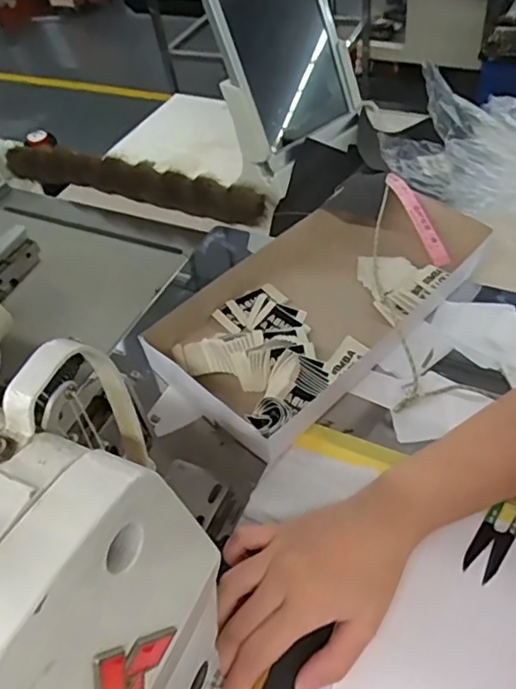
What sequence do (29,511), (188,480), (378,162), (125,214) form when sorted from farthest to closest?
1. (125,214)
2. (378,162)
3. (188,480)
4. (29,511)

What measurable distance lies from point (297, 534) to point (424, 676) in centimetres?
10.9

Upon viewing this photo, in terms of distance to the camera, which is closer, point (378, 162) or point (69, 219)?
point (378, 162)

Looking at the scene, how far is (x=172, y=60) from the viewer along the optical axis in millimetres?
2360

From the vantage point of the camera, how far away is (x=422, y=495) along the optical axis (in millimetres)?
355

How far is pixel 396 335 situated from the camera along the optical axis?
47.3 centimetres

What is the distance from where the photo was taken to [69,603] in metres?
0.149

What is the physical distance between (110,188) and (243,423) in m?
0.425

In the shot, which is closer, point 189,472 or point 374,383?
point 189,472

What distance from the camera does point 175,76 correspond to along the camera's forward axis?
2.435 metres

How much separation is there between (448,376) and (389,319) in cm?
7.8

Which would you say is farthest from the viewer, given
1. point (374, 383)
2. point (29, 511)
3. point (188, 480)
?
point (374, 383)

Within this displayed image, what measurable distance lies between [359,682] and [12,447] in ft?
0.885

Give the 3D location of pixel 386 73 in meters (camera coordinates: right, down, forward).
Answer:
(0.560, -1.183, 2.470)

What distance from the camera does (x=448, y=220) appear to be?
0.563 metres

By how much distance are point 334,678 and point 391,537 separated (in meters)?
0.084

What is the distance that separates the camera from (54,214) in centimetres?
70.9

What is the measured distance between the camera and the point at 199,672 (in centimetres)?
25.9

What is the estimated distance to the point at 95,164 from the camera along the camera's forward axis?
2.404ft

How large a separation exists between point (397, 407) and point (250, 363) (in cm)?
12.5

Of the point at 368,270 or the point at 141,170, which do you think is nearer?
the point at 368,270

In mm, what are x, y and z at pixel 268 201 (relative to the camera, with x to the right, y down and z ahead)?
(12, -164, 664)

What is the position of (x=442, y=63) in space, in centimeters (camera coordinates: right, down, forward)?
(78.2, -118.8, 237.6)
